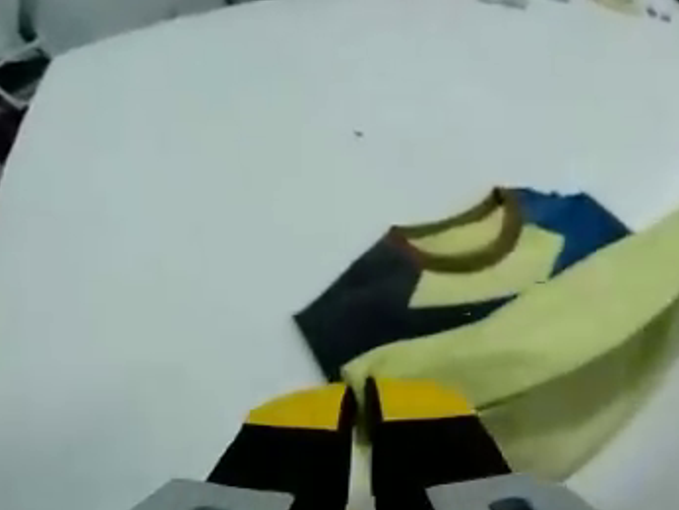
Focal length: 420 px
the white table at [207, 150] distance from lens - 18.1 inches
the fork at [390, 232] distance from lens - not in this picture
